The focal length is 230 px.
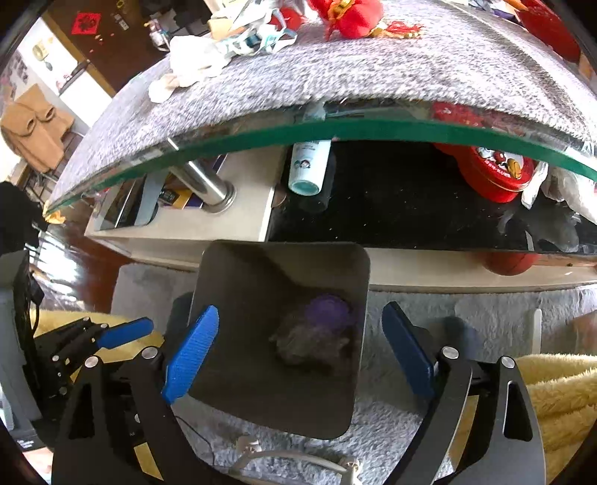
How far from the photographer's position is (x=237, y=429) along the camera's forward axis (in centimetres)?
36.8

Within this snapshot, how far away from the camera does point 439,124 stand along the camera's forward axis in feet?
0.21

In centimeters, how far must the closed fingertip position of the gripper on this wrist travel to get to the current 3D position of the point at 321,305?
8.1

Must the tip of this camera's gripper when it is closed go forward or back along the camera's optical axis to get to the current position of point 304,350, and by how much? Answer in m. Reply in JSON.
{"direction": "forward", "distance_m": 0.066}

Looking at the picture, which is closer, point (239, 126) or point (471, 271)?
point (239, 126)

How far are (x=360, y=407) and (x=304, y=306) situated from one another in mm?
291

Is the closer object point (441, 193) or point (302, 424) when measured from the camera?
point (302, 424)

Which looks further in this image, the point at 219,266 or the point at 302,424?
the point at 219,266

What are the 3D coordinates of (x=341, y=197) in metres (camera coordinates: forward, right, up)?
(0.257, 0.050, 0.055)

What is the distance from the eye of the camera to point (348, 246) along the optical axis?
0.22m

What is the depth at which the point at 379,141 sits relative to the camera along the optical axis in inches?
10.75

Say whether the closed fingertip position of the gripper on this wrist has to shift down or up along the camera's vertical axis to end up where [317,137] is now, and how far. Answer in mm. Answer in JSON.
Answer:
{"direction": "up", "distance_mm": 80}

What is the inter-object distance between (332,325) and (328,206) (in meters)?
0.13

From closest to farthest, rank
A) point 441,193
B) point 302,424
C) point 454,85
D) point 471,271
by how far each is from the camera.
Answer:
point 454,85
point 302,424
point 441,193
point 471,271

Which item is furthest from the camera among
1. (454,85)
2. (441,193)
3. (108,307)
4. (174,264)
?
(108,307)

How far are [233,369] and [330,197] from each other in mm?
218

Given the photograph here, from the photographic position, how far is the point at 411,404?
1.006ft

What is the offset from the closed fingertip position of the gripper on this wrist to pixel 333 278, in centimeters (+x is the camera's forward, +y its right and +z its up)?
(8.2, 3.2, 0.6)

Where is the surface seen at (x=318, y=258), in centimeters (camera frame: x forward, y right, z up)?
(22.2, 1.9, -1.2)

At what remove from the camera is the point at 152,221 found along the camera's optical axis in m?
0.32

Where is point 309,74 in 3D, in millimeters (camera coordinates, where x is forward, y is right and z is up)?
(86, 6, 80)

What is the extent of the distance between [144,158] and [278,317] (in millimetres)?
178

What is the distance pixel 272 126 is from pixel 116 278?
2.891 feet

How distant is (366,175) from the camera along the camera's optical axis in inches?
10.20

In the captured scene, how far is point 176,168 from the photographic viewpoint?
0.22 metres

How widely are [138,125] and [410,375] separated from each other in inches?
9.64

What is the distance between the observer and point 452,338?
12.08 inches
